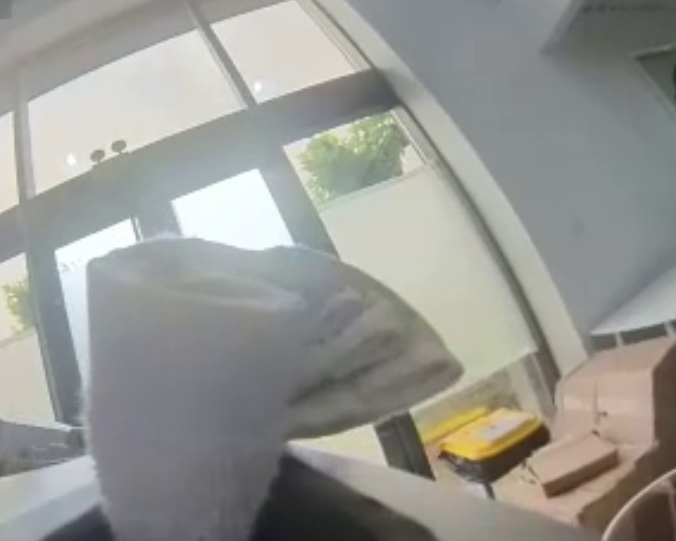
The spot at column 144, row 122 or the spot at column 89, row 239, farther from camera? the spot at column 144, row 122
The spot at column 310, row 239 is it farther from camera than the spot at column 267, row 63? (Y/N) N
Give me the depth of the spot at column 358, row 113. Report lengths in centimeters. 245 cm
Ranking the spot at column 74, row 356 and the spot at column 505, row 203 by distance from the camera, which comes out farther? the spot at column 505, row 203
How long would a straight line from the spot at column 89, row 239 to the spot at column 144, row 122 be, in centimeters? 96 cm
